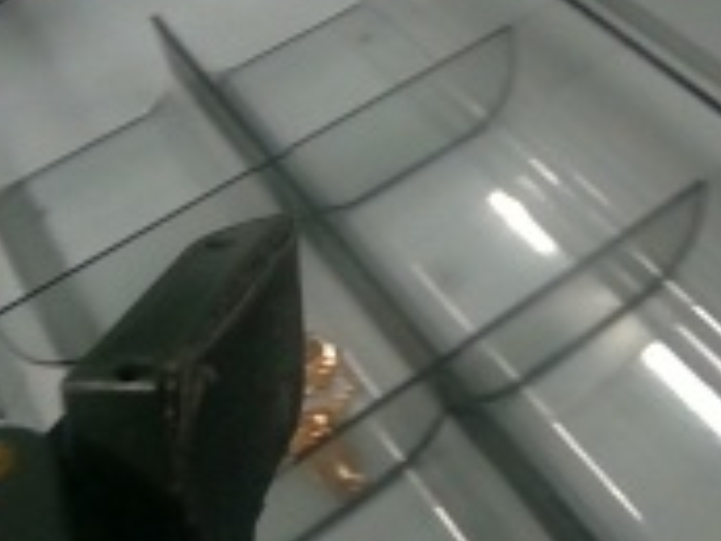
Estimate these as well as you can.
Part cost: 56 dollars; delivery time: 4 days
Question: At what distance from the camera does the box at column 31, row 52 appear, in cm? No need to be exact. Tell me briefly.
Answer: 21 centimetres, roughly.

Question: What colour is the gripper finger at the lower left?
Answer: Dark, nearly black

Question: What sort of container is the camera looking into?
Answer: A clear tray with dividers

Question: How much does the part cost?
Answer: The part costs 56 dollars.

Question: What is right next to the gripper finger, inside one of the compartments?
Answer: Small shiny metallic pieces

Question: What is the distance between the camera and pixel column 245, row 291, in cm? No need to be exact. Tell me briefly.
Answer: Maybe 9 centimetres.

